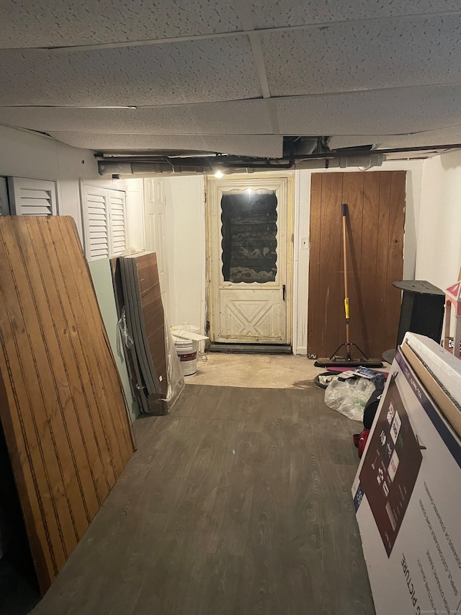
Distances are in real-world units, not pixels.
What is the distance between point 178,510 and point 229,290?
317 centimetres

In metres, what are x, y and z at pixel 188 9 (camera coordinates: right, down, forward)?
(-0.09, -0.63, 0.90)

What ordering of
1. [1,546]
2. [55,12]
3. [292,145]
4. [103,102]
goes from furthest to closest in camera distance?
[292,145] > [1,546] > [103,102] > [55,12]

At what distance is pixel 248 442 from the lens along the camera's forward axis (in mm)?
3037

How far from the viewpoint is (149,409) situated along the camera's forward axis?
11.5 ft

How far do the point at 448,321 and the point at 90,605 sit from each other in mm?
2388

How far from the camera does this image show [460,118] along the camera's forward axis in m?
2.02

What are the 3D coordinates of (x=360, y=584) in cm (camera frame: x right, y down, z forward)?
(57, 122, 187)

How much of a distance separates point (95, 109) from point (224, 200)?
10.8 feet

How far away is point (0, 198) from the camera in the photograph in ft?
7.04

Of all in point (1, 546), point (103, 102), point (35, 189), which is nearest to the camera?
point (103, 102)

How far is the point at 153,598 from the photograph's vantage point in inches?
71.4

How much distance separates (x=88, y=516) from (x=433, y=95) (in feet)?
8.23

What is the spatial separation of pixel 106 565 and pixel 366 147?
9.91 ft

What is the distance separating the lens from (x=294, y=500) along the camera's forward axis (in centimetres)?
241

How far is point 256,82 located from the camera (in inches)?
54.7

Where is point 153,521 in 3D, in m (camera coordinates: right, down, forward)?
(-0.41, 1.14, 2.26)

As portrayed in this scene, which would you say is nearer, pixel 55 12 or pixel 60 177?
pixel 55 12

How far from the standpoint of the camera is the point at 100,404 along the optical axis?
256 cm

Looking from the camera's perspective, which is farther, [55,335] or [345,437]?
[345,437]

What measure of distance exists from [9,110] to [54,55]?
0.82 m

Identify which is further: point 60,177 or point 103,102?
point 60,177

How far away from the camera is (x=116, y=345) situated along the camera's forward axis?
10.4 ft
